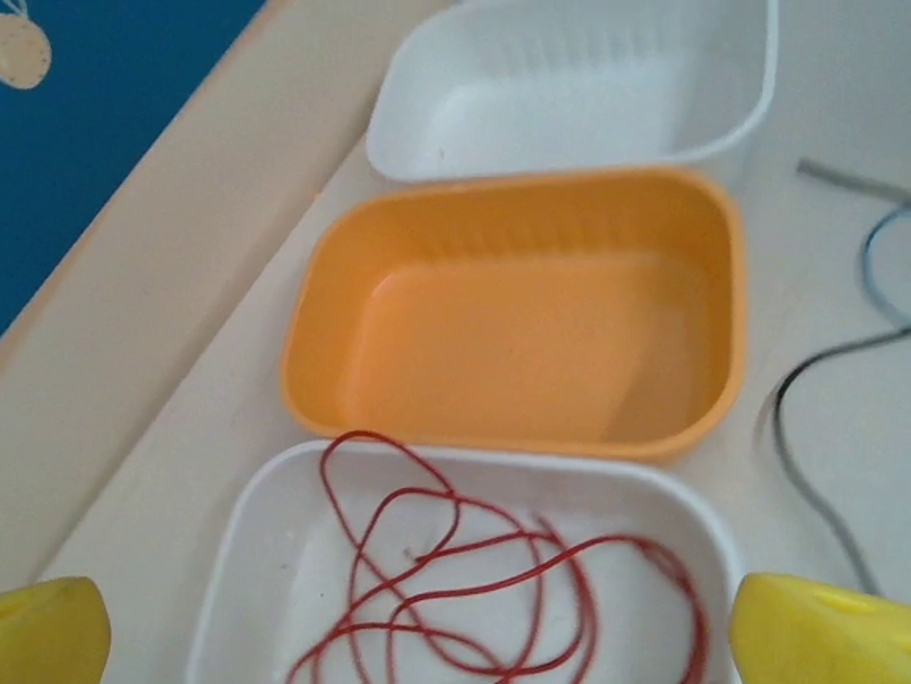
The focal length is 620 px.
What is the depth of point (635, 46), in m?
0.43
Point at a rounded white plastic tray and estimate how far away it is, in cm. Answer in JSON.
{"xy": [506, 86], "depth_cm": 48.2}
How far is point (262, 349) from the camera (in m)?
0.47
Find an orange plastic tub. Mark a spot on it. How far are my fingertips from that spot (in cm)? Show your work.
Where the fingertips would meet: pixel (417, 609), depth ≈ 9.4 cm
Orange plastic tub: pixel (543, 315), depth ≈ 38.6 cm
Forward = object depth - fingertip depth = 38.6 - 9.4 = 29.2 cm
Right of the fingertips ≈ 8.4 cm
Down from the fingertips ≈ -7.4 cm
Total distance = √(forward² + right² + down²) = √(29.2² + 8.4² + (-7.4)²) = 31.3 cm
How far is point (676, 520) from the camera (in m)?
0.27
